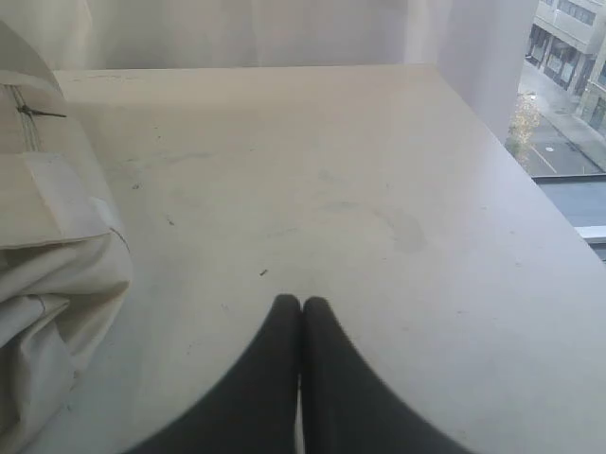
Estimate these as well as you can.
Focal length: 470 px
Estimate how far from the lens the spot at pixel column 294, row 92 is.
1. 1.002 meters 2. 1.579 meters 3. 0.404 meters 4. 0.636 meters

4. 0.636 meters

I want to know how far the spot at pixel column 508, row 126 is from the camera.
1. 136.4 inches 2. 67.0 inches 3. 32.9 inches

3. 32.9 inches

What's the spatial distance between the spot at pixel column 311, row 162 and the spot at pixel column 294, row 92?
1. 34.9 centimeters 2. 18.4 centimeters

2. 18.4 centimeters

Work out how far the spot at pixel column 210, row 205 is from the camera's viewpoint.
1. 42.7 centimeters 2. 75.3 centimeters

1. 42.7 centimeters

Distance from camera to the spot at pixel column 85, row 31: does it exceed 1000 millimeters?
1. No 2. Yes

1. No

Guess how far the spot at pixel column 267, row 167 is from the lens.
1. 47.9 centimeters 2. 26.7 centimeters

1. 47.9 centimeters

